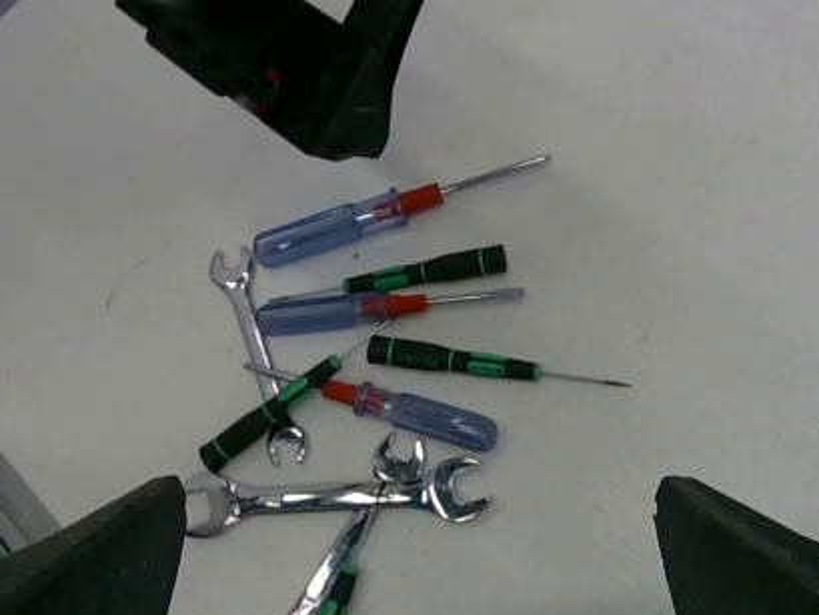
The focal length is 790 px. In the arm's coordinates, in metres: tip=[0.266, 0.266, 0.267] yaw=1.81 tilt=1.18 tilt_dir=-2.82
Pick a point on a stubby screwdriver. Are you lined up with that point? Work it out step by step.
Stubby screwdriver: at (339, 227)
Going straight down, the gripper lands at: (533, 589)
Offset right in the image ≈ -0.103 m
Offset up in the image ≈ 0.212 m
Image right, in the arm's axes = (cos(yaw), sin(yaw)) = (cos(1.81), sin(1.81)) = (-0.237, 0.972)
Image up, in the arm's axes = (-sin(yaw), cos(yaw)) = (-0.972, -0.237)
Move = offset right × image right + offset up × image up = -0.103 × (-0.237, 0.972) + 0.212 × (-0.972, -0.237) = (-0.182, -0.150) m
Target = tip + move = (0.266, 0.266) + (-0.182, -0.150) = (0.084, 0.116) m
Length of the move = √((-0.182)² + (-0.150)²) = 0.236 m
Lined up (within 0.02 m)? 0.236 ≥ 0.02, so no
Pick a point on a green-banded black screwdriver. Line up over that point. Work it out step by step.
Green-banded black screwdriver: at (245, 433)
Going straight down, the gripper lands at: (533, 589)
Offset right in the image ≈ -0.156 m
Offset up in the image ≈ 0.089 m
Image right, in the arm's axes = (cos(yaw), sin(yaw)) = (cos(1.81), sin(1.81)) = (-0.237, 0.972)
Image up, in the arm's axes = (-sin(yaw), cos(yaw)) = (-0.972, -0.237)
Move = offset right × image right + offset up × image up = -0.156 × (-0.237, 0.972) + 0.089 × (-0.972, -0.237) = (-0.050, -0.173) m
Target = tip + move = (0.266, 0.266) + (-0.050, -0.173) = (0.216, 0.093) m
Length of the move = √((-0.050)² + (-0.173)²) = 0.180 m
Already lined up (within 0.02 m)? 0.180 ≥ 0.02, so no
